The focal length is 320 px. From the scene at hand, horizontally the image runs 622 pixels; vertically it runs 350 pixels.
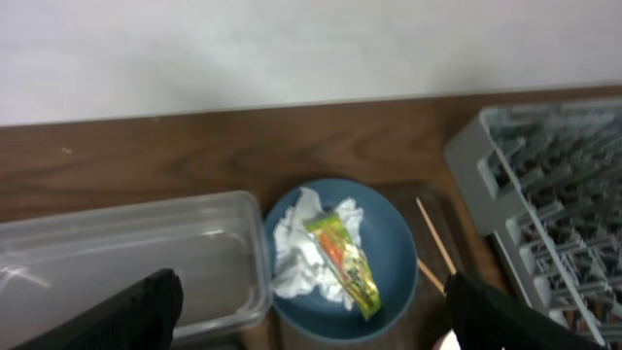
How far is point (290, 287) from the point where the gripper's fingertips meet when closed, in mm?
296

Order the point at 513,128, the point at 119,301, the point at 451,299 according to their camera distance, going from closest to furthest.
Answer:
1. the point at 119,301
2. the point at 451,299
3. the point at 513,128

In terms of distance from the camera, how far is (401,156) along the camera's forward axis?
0.534 m

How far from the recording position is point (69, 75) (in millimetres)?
399

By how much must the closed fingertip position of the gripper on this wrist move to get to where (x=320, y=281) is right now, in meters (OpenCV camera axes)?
(0.009, 0.098, 0.297)

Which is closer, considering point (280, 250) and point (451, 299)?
point (451, 299)

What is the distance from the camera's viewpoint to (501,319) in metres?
0.069

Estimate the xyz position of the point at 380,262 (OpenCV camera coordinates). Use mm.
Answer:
(92, 119, 434)

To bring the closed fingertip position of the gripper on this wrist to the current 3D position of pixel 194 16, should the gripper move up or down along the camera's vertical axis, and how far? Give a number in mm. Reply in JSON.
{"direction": "up", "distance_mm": 220}

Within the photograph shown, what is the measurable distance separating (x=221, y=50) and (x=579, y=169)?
61.3 centimetres

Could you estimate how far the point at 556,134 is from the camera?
1.870 ft

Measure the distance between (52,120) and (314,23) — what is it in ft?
1.333

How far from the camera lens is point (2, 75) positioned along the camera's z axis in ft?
1.242

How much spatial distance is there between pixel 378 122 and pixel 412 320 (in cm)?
32.2

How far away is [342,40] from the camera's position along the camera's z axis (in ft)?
1.470

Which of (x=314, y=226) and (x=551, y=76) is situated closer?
(x=314, y=226)

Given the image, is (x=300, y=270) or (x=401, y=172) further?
(x=401, y=172)

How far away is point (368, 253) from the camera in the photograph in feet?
1.448

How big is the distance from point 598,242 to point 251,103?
0.588 meters

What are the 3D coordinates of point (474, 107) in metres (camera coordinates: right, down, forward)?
(0.314, -0.133, 0.612)

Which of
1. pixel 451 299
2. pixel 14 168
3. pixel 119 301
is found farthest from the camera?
pixel 14 168

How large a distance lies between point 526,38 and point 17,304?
2.672ft

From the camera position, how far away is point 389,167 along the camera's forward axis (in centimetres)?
51.9

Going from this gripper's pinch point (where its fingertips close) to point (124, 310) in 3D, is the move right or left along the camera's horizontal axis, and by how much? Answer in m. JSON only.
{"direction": "left", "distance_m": 0.042}

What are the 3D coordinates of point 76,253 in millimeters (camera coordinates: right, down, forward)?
(-293, 96, 385)

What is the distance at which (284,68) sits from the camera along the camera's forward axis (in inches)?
18.51

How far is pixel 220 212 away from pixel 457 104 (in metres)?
0.492
